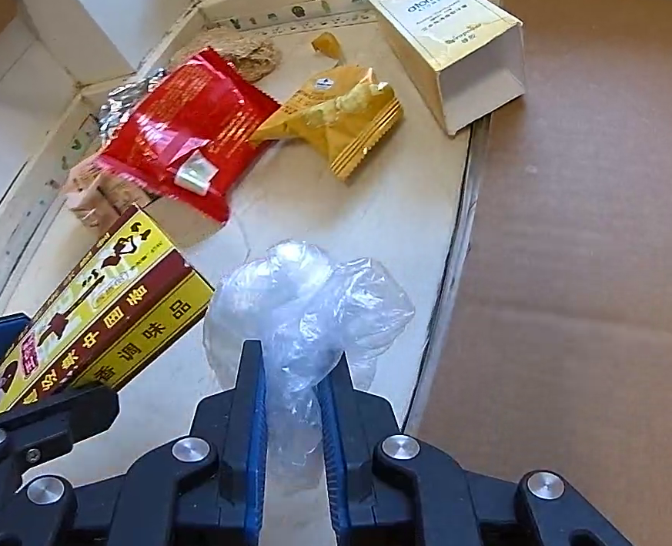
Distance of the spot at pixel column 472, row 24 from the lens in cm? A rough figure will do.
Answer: 20 centimeters.
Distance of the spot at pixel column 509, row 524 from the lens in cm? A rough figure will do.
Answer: 7 centimeters.
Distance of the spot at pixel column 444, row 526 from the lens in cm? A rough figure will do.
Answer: 6 centimeters.
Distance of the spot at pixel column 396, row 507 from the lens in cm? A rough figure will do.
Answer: 7 centimeters.
